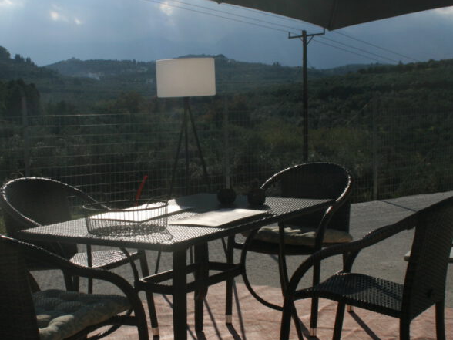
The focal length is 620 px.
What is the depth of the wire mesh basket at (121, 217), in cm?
234.8
